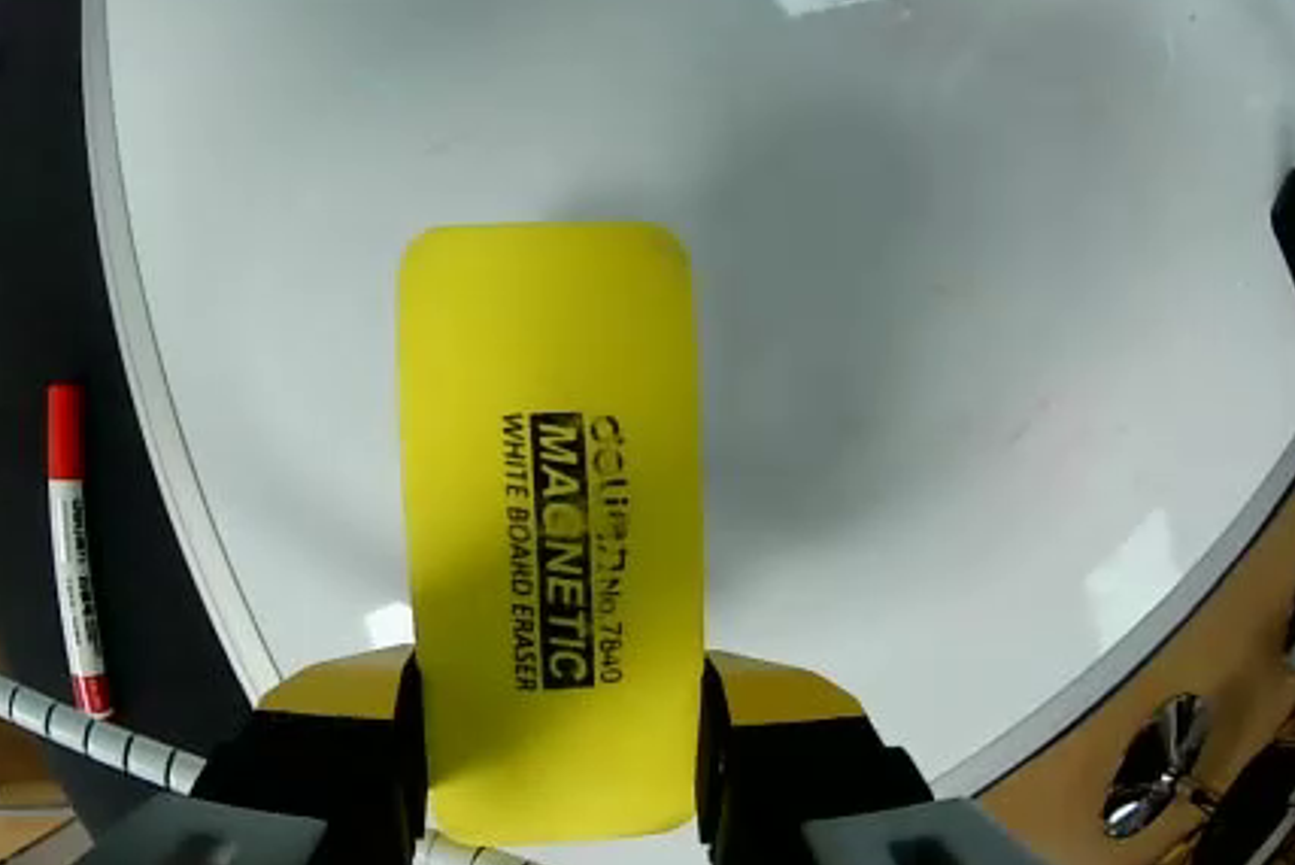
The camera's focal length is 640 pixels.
Question: Can you estimate how wide the eraser actually is (millimeters)?
Answer: 44 mm

Question: From the camera, how far is the whiteboard (millimeters)?
Answer: 181 mm

